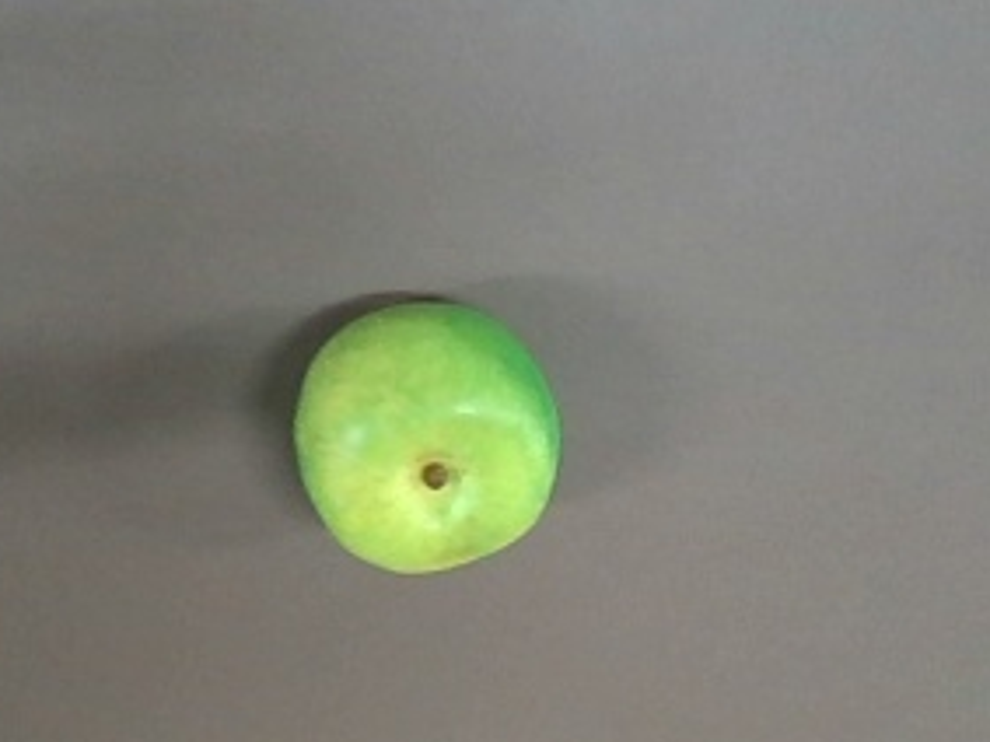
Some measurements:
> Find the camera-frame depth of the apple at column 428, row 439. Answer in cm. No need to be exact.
Approx. 40 cm
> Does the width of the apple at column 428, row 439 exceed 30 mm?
Yes
